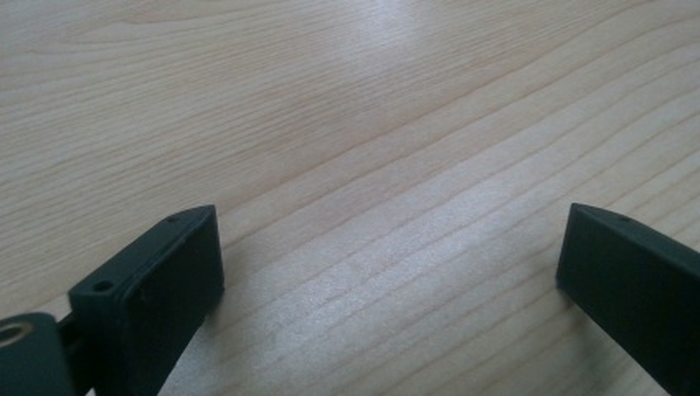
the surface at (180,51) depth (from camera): 13.8 centimetres
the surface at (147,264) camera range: 6.1 centimetres
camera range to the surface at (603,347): 8.9 centimetres
